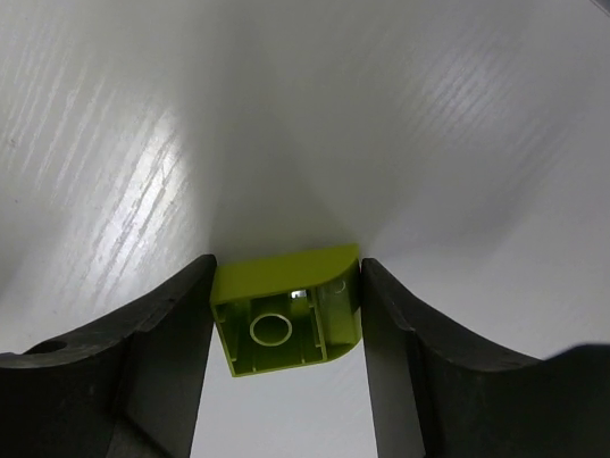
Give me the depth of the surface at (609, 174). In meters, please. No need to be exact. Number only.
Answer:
0.15
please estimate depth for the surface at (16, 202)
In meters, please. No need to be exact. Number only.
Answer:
0.14
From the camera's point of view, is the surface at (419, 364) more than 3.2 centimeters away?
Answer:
yes
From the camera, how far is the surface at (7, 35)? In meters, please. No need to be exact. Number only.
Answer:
0.12
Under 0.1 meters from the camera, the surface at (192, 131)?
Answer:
no
